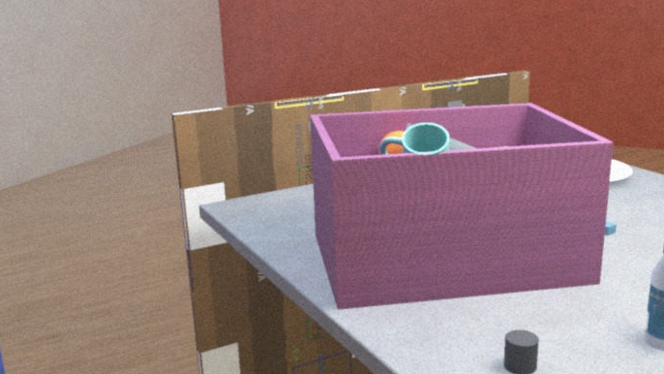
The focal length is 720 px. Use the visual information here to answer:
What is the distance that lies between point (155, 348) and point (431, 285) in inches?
60.06

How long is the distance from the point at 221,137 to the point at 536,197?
0.772 metres

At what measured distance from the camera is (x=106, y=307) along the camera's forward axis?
261.8 cm

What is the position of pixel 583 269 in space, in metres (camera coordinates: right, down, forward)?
(0.374, 0.123, 1.053)

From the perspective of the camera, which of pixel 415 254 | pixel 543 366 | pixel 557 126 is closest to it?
pixel 543 366

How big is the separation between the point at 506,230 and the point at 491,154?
4.60 inches

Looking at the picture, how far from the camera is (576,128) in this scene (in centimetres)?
108.6

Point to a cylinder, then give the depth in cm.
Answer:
(521, 352), 83.0 cm

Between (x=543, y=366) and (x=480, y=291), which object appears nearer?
(x=543, y=366)

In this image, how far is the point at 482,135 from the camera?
1275mm

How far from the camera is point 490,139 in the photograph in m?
1.279

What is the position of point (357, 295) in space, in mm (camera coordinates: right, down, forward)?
(36, 153, 1017)

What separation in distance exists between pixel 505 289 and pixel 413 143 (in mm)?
254

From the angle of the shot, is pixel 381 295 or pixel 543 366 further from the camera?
pixel 381 295

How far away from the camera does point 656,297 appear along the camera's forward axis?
86.8cm

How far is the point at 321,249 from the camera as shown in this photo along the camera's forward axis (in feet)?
3.928

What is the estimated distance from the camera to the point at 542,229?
3.359 feet

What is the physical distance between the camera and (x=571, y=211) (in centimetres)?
102.2
